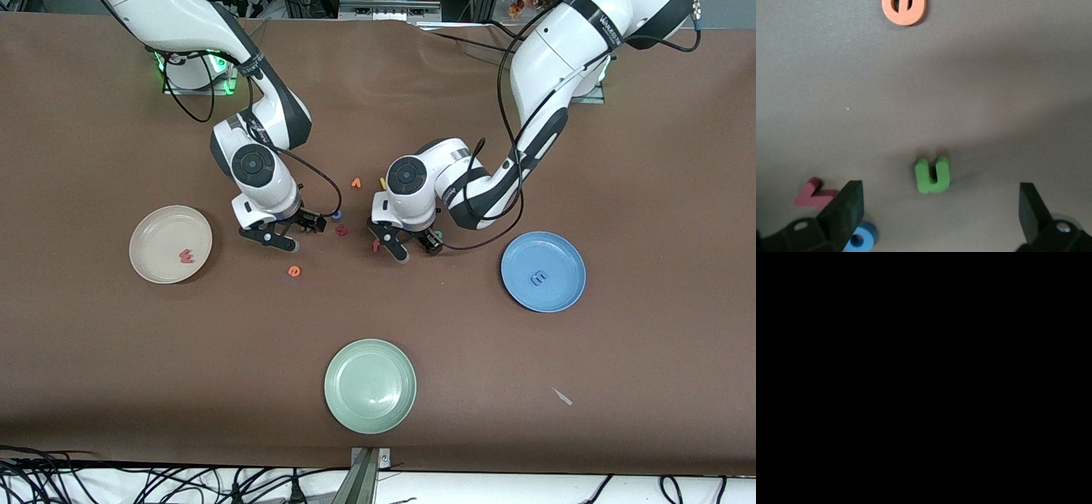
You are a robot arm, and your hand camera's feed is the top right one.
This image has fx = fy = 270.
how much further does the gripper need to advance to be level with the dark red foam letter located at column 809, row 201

The dark red foam letter located at column 809, row 201: 2.3 cm.

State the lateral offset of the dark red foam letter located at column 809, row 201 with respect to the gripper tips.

Estimate: 9.7 cm to the left.

